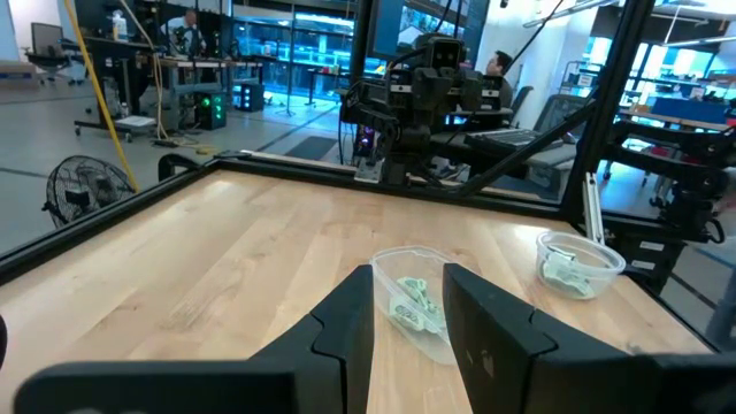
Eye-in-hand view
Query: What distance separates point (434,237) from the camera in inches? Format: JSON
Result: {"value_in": 23.2}
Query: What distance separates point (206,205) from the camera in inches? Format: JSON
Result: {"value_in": 23.1}
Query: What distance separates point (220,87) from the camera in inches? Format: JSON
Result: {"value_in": 168.3}
